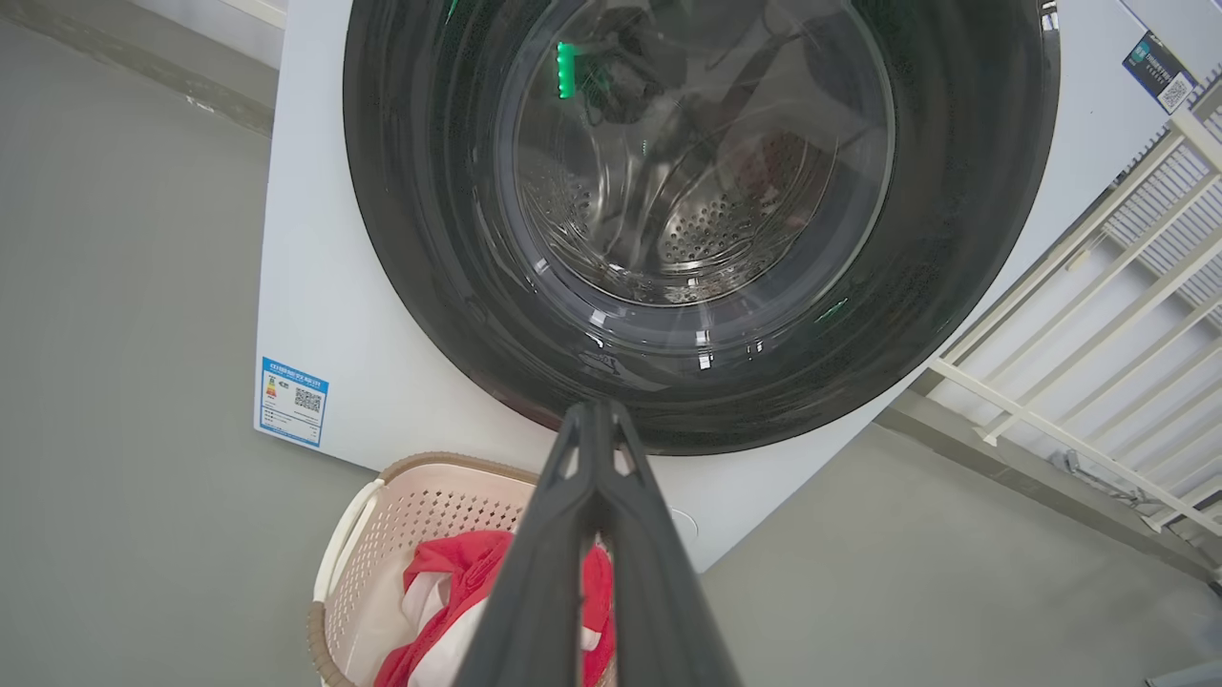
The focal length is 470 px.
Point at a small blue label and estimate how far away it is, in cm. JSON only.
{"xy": [294, 389], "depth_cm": 45.9}
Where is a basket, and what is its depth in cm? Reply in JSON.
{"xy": [443, 494], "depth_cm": 45.5}
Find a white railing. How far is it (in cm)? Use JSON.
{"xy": [1071, 375], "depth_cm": 108.1}
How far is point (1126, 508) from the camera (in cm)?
124.0
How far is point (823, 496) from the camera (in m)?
0.907
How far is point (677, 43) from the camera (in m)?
0.311
